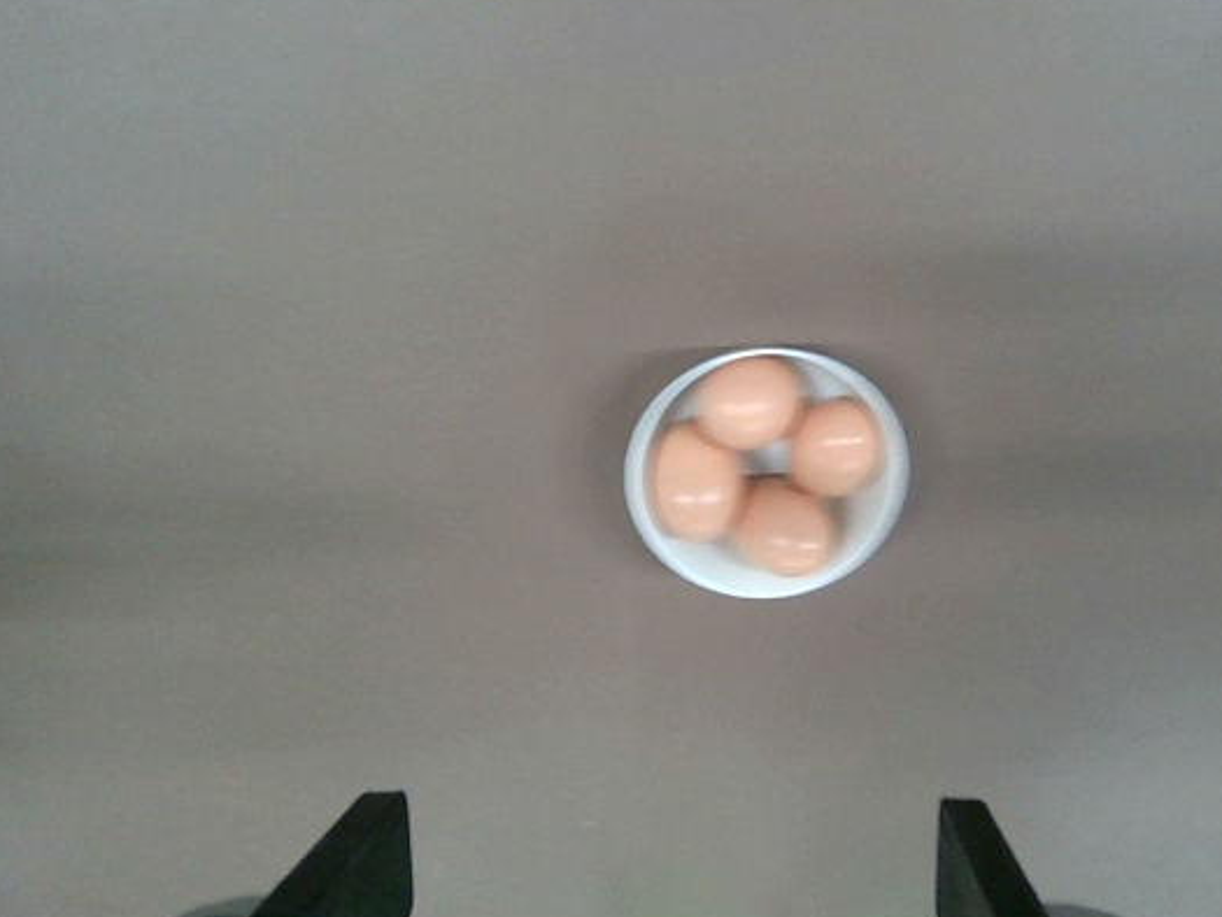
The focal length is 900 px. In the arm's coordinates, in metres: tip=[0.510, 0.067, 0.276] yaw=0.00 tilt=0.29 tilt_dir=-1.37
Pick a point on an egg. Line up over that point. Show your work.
Egg: pixel (697, 480)
Going straight down, the gripper lands at: (674, 405)
Offset right in the image ~ 0.008 m
Offset up in the image ~ -0.028 m
Image right, in the arm's axes = (cos(yaw), sin(yaw)) = (cos(0.00), sin(0.00)) = (1.000, 0.000)
Image up, in the arm's axes = (-sin(yaw), cos(yaw)) = (0.000, 1.000)
Move = offset right * image right + offset up * image up = 0.008 * (1.000, 0.000) + (-0.028) * (0.000, 1.000) = (0.008, -0.028) m
Target = tip + move = (0.510, 0.067) + (0.008, -0.028) = (0.518, 0.039) m
Length of the move = sqrt(0.008**2 + (-0.028)**2) = 0.029 m
Already lined up (within 0.02 m)? 0.029 >= 0.02, so no
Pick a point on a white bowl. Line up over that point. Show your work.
White bowl: pixel (713, 566)
Going straight down, the gripper lands at: (674, 405)
Offset right in the image ~ 0.014 m
Offset up in the image ~ -0.074 m
Image right, in the arm's axes = (cos(yaw), sin(yaw)) = (cos(0.00), sin(0.00)) = (1.000, 0.000)
Image up, in the arm's axes = (-sin(yaw), cos(yaw)) = (0.000, 1.000)
Move = offset right * image right + offset up * image up = 0.014 * (1.000, 0.000) + (-0.074) * (0.000, 1.000) = (0.014, -0.074) m
Target = tip + move = (0.510, 0.067) + (0.014, -0.074) = (0.524, -0.007) m
Length of the move = sqrt(0.014**2 + (-0.074)**2) = 0.075 m
Already lined up (within 0.02 m)? 0.075 >= 0.02, so no
